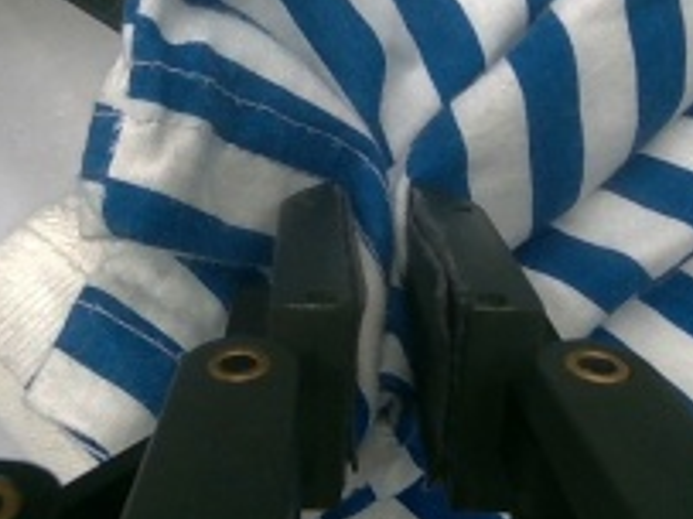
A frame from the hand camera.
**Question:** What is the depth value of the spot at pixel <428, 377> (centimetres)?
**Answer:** 8.5 centimetres

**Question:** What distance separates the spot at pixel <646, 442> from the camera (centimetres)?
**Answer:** 6.0 centimetres

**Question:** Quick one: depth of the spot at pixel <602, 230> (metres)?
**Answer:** 0.109 metres

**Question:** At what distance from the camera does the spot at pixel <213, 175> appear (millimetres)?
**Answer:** 83 millimetres

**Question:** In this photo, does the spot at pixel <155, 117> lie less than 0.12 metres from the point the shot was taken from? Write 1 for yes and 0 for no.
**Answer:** 1

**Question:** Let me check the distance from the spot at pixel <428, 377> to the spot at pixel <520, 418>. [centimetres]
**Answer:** 1.4 centimetres

